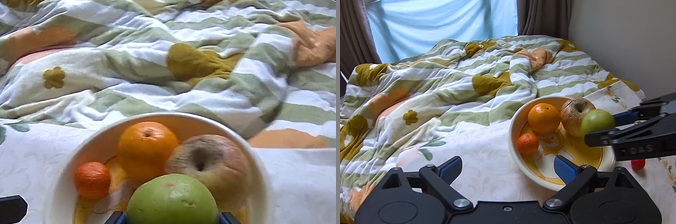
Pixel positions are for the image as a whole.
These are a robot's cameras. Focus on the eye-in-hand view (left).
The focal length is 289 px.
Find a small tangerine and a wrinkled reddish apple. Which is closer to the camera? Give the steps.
Small tangerine: pixel (92, 178), depth ≈ 25.3 cm
Wrinkled reddish apple: pixel (213, 163), depth ≈ 21.1 cm
Compare the depths: 21.1 < 25.3
Answer: wrinkled reddish apple
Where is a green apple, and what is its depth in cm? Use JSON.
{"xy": [172, 221], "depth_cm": 11.7}
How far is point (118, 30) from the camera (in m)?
0.79
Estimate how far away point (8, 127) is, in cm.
36.8
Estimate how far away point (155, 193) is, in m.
0.12
